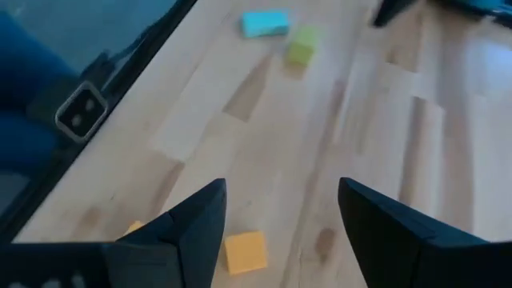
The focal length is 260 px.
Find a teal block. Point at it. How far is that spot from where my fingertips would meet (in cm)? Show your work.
Where the fingertips would meet: pixel (286, 189), depth ~ 10.9 cm
Teal block: pixel (264, 23), depth ~ 32.8 cm
Ahead = object depth - fingertip depth = 32.8 - 10.9 = 21.9 cm
Right of the fingertips ~ -0.6 cm
Down from the fingertips ~ -17.4 cm
Total distance = sqrt(ahead**2 + right**2 + down**2) = sqrt(21.9**2 + (-0.6)**2 + (-17.4)**2) = 28.0 cm
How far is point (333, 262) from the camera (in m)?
0.242
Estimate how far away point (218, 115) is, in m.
0.283
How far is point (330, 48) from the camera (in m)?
0.350
